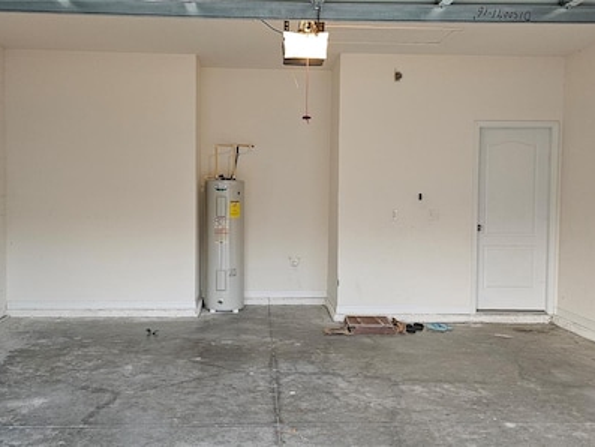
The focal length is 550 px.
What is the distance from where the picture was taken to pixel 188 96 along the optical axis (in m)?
5.95

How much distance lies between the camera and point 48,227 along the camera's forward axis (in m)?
5.93

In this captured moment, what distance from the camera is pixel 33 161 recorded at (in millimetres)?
5890

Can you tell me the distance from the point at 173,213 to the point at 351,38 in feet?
8.55

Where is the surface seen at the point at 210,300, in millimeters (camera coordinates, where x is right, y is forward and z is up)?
(-991, 6303, -879)

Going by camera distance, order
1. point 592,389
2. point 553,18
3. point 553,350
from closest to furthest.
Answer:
point 553,18, point 592,389, point 553,350

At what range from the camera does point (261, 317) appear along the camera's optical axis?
607cm

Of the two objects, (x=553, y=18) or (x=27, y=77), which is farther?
(x=27, y=77)

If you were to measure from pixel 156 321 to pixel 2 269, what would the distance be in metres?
1.70

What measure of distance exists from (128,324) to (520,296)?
4190mm

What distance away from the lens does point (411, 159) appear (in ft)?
19.3

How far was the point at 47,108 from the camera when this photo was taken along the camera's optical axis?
587 cm

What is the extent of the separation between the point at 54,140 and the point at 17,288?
1.64m

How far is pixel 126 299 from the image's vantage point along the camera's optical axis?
6.05 metres

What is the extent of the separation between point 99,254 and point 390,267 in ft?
10.3

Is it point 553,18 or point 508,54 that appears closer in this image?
point 553,18

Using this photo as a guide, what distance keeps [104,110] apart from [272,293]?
111 inches

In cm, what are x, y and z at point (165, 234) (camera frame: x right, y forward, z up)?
(-144, 603, -12)

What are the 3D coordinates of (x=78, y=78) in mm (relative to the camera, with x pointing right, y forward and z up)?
(-2327, 5883, 1537)

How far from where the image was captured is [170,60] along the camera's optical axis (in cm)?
592

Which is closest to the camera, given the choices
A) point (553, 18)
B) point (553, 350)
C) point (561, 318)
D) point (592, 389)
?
point (553, 18)

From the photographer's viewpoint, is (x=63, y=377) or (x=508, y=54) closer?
(x=63, y=377)

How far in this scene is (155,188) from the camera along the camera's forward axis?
599 centimetres
